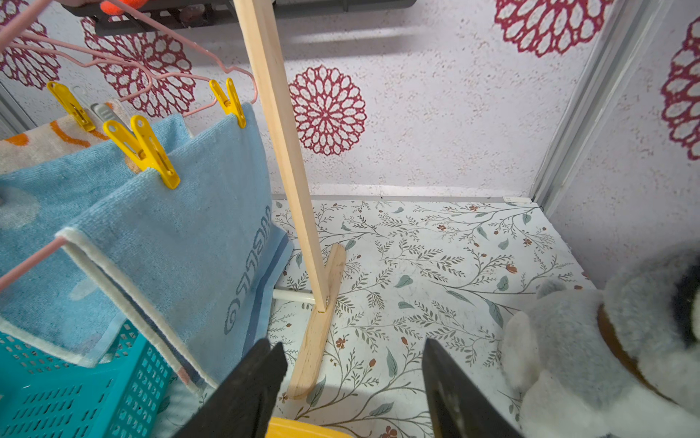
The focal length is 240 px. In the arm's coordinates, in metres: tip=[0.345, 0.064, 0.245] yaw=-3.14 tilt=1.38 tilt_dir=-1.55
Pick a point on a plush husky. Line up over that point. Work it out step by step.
Plush husky: pixel (606, 341)
Where the gripper would land: below the image
Gap right in the image ≈ 0.194 m
Gap up in the image ≈ 0.054 m
Image right, in the arm's axes = (cos(yaw), sin(yaw)) = (cos(-3.14), sin(-3.14)) = (-1.000, -0.002)
Image up, in the arm's axes = (-sin(yaw), cos(yaw)) = (0.002, -1.000)
Move = gap right × image right + gap up × image up = 0.194 × (-1.000, -0.002) + 0.054 × (0.002, -1.000) = (-0.194, -0.054) m
Target = tip + move = (0.345, 0.064) + (-0.194, -0.054) = (0.151, 0.010) m
Length of the move = √((-0.194)² + (-0.054)²) = 0.201 m
Lined up before moving (within 0.02 m)? 0.201 ≥ 0.02, so no
